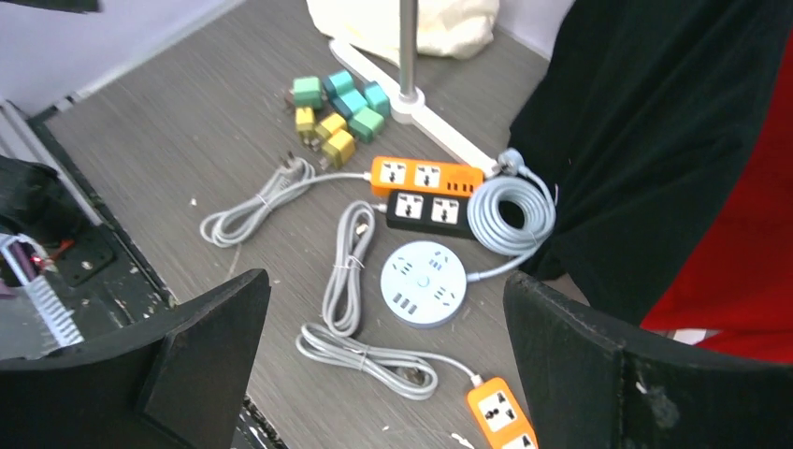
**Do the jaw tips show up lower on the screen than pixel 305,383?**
no

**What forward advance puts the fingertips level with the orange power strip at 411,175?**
0.347 m

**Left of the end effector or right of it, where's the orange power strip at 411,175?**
right

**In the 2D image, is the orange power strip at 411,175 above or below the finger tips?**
above

